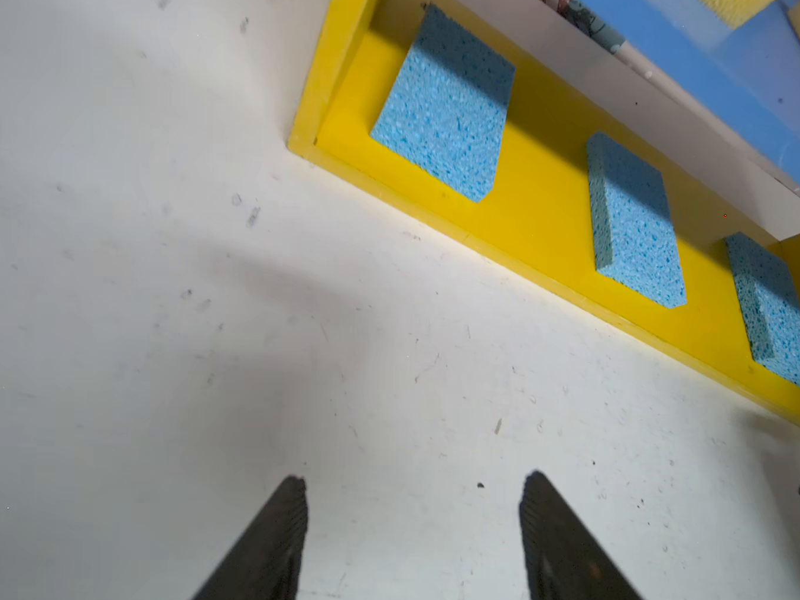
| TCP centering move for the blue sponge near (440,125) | Right by 2 cm / up by 5 cm |
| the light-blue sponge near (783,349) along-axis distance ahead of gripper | 20 cm |
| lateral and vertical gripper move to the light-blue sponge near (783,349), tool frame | Right by 31 cm / down by 12 cm |
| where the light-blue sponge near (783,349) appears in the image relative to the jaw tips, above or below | Above |
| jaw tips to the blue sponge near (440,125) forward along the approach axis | 18 cm |
